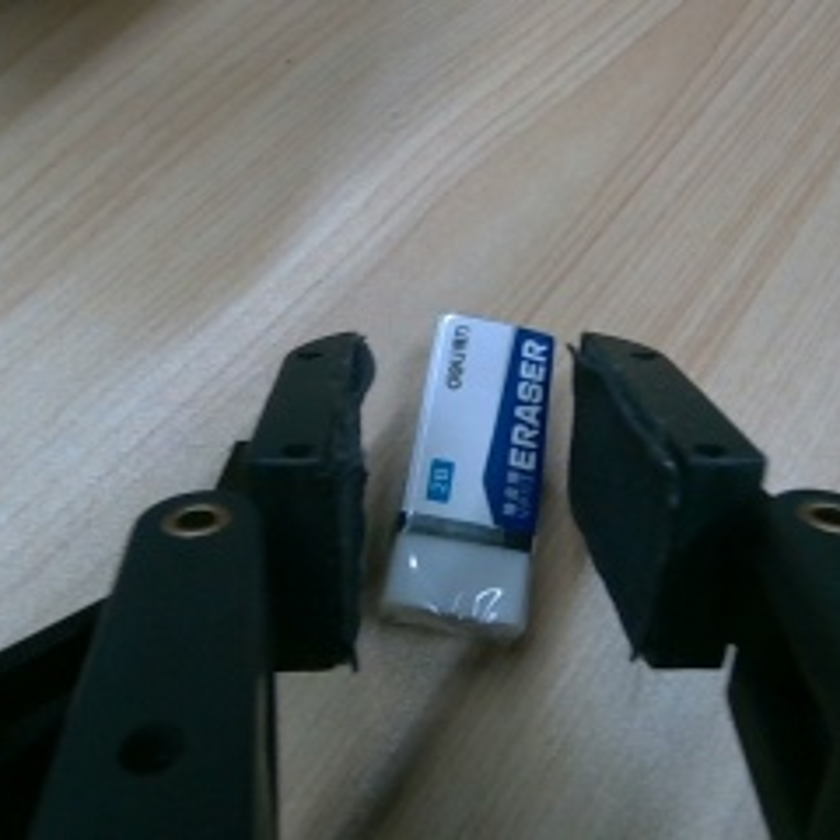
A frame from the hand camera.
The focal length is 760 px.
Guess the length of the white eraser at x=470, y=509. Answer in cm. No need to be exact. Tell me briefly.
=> Looks like 4 centimetres.
